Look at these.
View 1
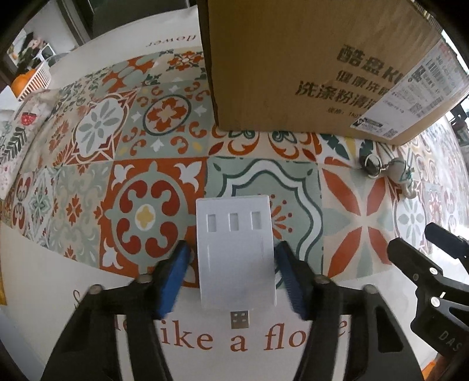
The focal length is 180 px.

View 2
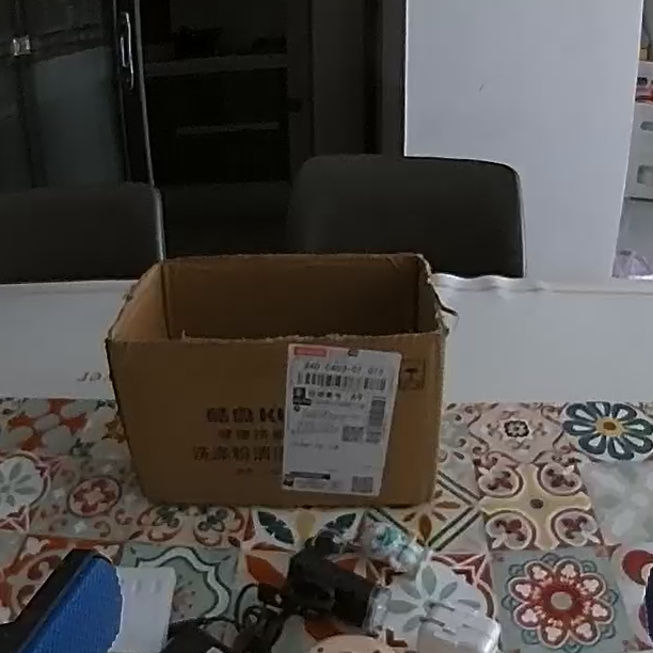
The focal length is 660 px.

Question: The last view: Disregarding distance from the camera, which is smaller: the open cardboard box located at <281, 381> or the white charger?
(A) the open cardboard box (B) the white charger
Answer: (B)

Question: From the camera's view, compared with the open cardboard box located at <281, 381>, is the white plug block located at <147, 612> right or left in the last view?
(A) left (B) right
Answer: (A)

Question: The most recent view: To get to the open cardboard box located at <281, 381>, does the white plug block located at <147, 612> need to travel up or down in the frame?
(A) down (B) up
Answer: (B)

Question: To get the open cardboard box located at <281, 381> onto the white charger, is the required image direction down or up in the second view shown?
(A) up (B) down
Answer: (B)

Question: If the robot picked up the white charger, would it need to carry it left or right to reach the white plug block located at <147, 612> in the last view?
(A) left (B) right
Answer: (A)

